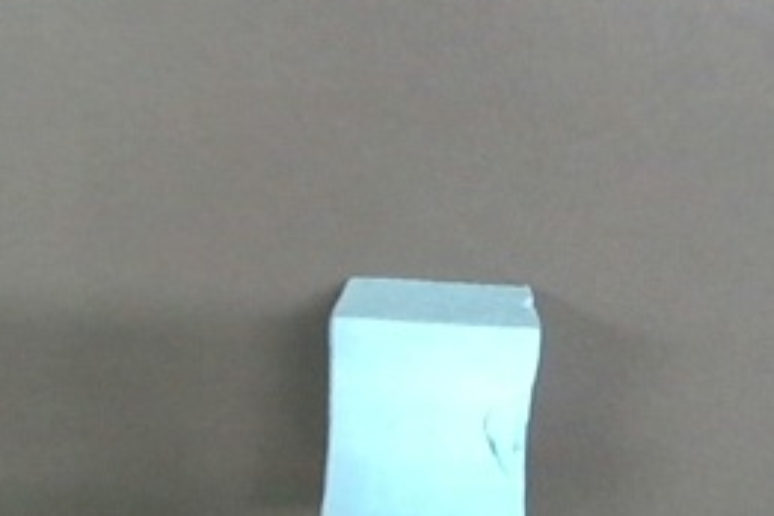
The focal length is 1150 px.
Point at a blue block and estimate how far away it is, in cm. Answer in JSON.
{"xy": [428, 357], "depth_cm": 29.6}
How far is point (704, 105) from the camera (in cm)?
36.1
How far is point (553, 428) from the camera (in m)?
0.378
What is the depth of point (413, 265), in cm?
37.2
